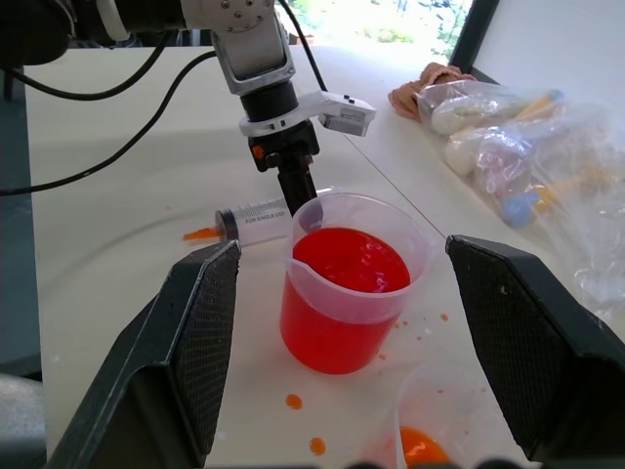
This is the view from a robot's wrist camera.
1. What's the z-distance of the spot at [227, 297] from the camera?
0.088 m.
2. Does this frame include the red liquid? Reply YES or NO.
YES.
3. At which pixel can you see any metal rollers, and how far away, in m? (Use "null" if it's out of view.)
null
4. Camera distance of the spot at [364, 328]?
0.243 m.
